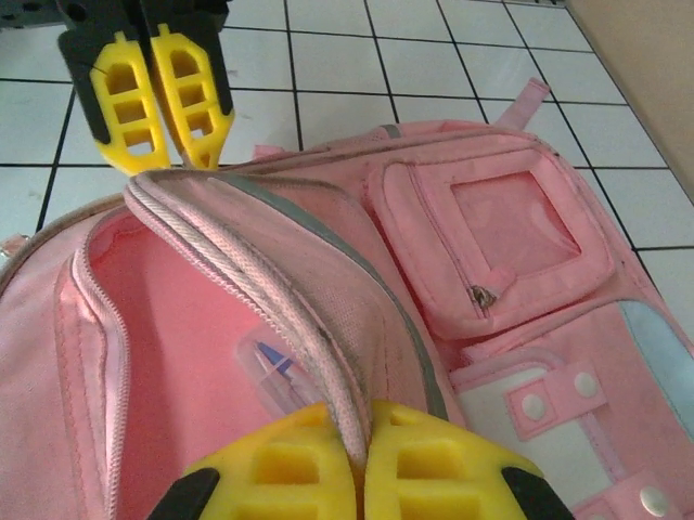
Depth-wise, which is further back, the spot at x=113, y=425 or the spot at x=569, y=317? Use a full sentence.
Depth comparison of the spot at x=113, y=425 and the spot at x=569, y=317: the farther is the spot at x=569, y=317.
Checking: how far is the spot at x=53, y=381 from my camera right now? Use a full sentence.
Along the camera's viewing axis, the spot at x=53, y=381 is 14.9cm out.
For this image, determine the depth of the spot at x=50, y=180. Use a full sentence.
The spot at x=50, y=180 appears at a camera distance of 33.5cm.
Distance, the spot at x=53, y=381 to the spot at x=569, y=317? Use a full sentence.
Going straight from the spot at x=53, y=381 to the spot at x=569, y=317 covers 24.5cm.
